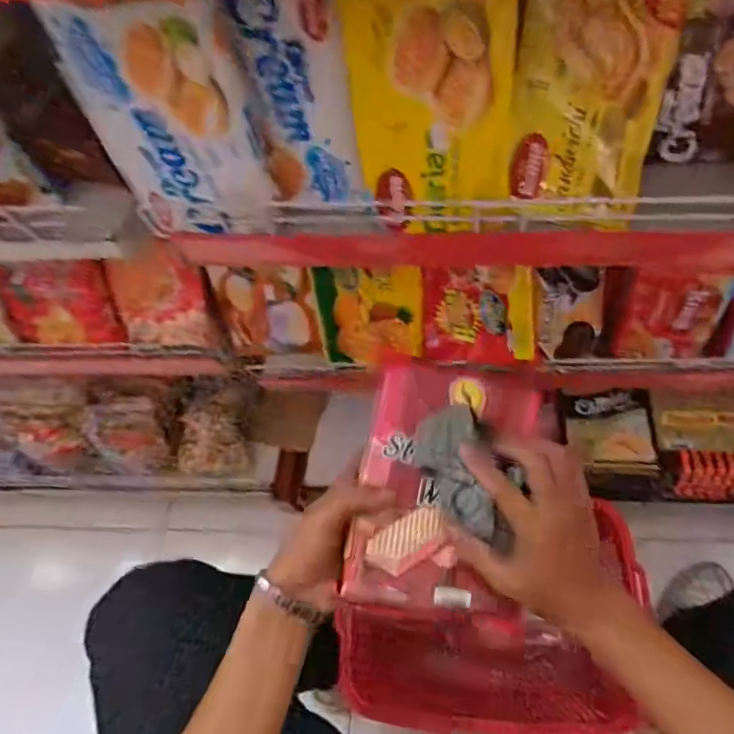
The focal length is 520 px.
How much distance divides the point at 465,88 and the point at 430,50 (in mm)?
37

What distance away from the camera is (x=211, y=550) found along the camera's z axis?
106.0 cm

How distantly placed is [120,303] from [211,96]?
0.397 meters

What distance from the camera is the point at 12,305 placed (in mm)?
743

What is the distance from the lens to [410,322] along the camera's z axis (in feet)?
2.111

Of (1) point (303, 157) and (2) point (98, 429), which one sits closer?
(1) point (303, 157)

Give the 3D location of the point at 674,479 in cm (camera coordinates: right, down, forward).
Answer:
(46.1, 16.9, 74.1)

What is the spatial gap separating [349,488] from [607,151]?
353 millimetres

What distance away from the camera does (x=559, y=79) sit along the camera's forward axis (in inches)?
15.94

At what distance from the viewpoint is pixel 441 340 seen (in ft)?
2.113

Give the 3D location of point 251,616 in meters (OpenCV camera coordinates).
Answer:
(-0.084, 0.187, 0.417)

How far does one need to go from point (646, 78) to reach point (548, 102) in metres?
0.078

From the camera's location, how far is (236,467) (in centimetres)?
98.3

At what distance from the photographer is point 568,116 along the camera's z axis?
1.362 feet

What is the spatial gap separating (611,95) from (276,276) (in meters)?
0.420

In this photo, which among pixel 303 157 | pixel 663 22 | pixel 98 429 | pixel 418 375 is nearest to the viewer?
pixel 663 22

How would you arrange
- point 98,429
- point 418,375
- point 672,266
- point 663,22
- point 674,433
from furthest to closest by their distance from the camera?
point 98,429
point 674,433
point 418,375
point 672,266
point 663,22

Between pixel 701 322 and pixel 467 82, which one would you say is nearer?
pixel 467 82

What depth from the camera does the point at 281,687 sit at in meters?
0.410

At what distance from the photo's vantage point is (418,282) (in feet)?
2.024

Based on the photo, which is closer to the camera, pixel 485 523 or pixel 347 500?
pixel 485 523

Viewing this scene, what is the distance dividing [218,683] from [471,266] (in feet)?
1.485

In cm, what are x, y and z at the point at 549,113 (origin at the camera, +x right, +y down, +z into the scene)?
(15.6, -21.6, 42.2)
